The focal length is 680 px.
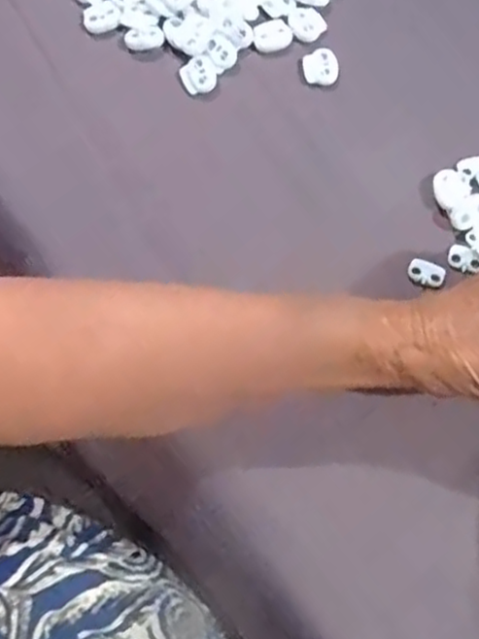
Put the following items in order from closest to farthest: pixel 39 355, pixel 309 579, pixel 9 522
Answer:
1. pixel 39 355
2. pixel 309 579
3. pixel 9 522

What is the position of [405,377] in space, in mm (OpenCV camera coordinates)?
(69, 24, 276)

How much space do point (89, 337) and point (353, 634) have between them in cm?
18.4

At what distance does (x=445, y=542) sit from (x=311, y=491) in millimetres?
67

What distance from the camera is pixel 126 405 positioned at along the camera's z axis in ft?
0.997

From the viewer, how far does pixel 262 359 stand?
0.281 metres

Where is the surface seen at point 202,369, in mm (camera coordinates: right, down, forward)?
(-16, 21, 293)

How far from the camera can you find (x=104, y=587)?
1.107ft

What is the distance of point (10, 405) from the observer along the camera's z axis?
0.989 feet

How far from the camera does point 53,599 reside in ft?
1.060

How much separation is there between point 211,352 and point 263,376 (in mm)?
25

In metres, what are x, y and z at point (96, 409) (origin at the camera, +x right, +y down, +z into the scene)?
(-0.063, 0.040, 0.306)

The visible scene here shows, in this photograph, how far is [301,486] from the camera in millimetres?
330

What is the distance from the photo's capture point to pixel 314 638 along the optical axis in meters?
0.324

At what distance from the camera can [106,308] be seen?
0.299 metres

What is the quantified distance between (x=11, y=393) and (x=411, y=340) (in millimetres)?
172

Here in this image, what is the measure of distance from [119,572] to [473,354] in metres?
0.212

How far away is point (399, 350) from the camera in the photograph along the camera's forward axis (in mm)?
271

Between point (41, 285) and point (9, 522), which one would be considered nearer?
point (41, 285)

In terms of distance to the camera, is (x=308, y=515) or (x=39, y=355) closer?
(x=39, y=355)

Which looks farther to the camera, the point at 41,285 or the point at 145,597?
the point at 145,597

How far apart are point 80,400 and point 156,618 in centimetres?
12.0

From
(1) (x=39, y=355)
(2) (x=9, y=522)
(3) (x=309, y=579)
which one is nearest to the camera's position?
(1) (x=39, y=355)
